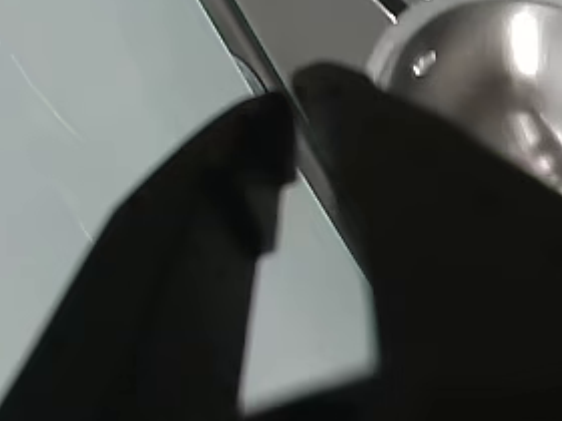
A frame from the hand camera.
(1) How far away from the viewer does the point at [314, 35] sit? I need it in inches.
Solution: 20.4 inches or so.
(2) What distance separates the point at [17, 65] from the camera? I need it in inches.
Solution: I'd say 20.4 inches.
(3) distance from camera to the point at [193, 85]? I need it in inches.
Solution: Approximately 22.5 inches.
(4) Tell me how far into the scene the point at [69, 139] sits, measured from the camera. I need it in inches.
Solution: The point at [69, 139] sits about 21.1 inches away.
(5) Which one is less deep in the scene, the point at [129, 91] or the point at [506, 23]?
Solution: It's the point at [506, 23].
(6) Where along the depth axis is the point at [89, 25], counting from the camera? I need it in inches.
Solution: Somewhere near 21.1 inches.
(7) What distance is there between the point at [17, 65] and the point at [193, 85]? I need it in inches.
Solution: Close to 4.8 inches.
